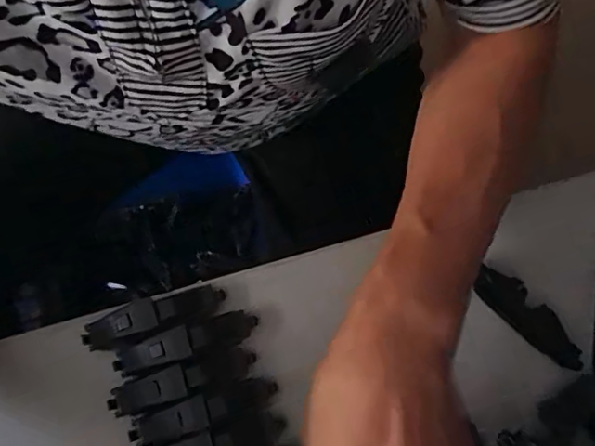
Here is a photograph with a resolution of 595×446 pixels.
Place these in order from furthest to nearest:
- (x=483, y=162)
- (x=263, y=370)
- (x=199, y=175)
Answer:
(x=199, y=175) → (x=263, y=370) → (x=483, y=162)

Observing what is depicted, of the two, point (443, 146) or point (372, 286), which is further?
point (443, 146)

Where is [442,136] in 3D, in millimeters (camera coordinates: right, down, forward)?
(76, -45, 274)

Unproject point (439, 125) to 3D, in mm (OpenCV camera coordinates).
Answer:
(76, -52, 279)

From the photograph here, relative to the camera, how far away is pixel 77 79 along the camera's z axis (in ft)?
0.85

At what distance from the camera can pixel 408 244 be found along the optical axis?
0.807ft

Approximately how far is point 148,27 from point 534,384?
11.31 inches

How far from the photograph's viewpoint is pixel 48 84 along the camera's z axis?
25.7cm

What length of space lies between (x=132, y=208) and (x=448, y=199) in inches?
24.66

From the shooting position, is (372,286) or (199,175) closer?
(372,286)

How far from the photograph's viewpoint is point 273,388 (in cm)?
30.3

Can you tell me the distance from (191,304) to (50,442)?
0.417 ft

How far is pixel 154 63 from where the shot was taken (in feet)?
0.80

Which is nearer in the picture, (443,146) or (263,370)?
(443,146)

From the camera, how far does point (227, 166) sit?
815 millimetres

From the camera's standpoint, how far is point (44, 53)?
0.25 meters

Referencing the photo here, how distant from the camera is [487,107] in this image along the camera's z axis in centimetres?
27.1

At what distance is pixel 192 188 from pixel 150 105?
528 millimetres

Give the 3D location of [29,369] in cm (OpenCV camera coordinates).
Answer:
(-17.0, 9.3, 33.8)

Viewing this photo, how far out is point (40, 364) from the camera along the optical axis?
1.126 ft

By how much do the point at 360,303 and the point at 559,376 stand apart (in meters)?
0.15

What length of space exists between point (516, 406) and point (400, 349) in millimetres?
136

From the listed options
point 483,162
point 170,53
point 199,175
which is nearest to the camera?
point 170,53
